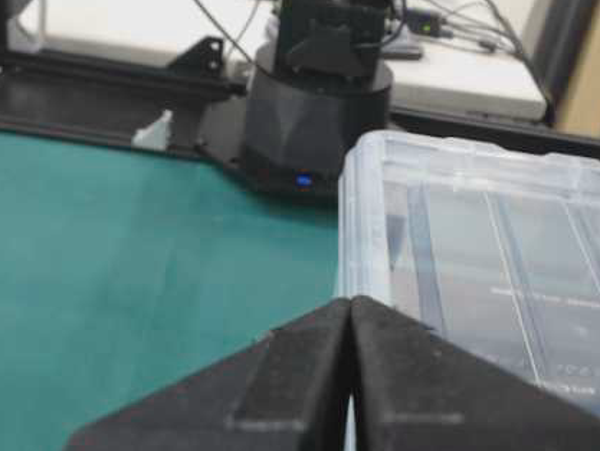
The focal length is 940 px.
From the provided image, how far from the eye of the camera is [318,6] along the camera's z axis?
2.258 ft

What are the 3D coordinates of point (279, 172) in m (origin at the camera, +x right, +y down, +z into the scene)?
(-0.016, -0.043, 0.764)

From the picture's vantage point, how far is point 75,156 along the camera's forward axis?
82.0cm

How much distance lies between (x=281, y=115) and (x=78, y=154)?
19.4 centimetres

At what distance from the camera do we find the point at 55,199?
74.9 centimetres

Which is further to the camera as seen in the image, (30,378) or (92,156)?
(92,156)

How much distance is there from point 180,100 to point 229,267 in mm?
324

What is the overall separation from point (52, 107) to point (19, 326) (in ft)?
1.204

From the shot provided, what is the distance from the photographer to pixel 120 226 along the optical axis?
71.9 cm

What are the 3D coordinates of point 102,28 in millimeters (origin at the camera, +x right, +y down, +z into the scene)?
(-234, -234, 1142)

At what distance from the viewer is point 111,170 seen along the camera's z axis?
0.801m

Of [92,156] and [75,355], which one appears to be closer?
[75,355]

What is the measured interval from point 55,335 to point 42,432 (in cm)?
9.1

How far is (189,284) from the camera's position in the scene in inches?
25.85

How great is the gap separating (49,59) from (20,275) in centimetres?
39.8

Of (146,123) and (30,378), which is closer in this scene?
(30,378)

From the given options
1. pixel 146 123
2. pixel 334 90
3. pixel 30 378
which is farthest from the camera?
pixel 146 123

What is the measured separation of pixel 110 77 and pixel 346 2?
370 millimetres

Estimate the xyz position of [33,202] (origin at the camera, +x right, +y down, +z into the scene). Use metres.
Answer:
(-0.206, -0.017, 0.742)

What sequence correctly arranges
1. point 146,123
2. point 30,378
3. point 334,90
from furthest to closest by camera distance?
point 146,123 > point 334,90 > point 30,378

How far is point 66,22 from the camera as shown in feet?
3.755

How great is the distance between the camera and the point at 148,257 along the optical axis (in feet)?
2.243

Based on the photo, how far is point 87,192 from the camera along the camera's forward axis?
2.505 feet
